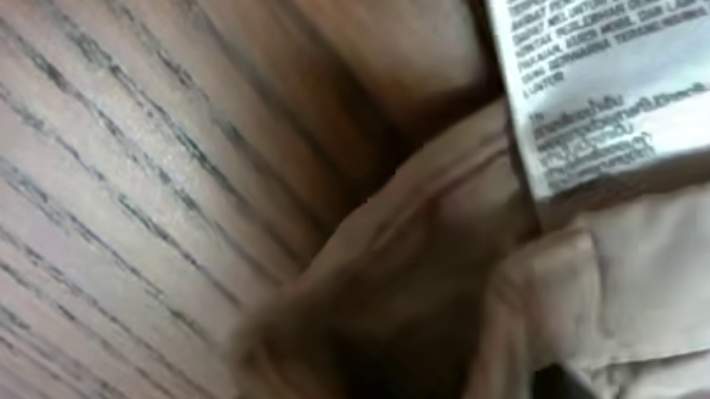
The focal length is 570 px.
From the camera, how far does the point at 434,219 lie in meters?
0.083

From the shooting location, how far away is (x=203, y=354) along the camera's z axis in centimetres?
10.2

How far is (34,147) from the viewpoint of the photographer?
3.30 inches

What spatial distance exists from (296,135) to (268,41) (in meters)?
0.014

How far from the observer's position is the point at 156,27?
75mm

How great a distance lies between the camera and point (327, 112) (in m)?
0.080

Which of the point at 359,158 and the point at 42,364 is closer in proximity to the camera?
the point at 359,158

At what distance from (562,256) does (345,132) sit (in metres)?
0.037

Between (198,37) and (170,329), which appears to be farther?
(170,329)

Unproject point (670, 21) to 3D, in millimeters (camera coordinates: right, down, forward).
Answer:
(41, -23, 68)

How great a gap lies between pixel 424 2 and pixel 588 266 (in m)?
0.046

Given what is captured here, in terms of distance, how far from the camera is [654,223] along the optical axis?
0.263ft

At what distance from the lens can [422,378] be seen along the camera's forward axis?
3.71 inches

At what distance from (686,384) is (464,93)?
0.068m

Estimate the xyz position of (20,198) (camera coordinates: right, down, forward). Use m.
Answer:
(-0.048, 0.000, 0.088)

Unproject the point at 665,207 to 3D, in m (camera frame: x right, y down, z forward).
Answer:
(0.046, 0.001, 0.079)

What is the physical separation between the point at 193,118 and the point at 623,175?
0.061m

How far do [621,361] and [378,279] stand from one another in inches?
1.76

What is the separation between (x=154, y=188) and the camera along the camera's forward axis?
0.087m

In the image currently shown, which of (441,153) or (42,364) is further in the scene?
(42,364)

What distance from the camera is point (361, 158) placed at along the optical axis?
8.3cm
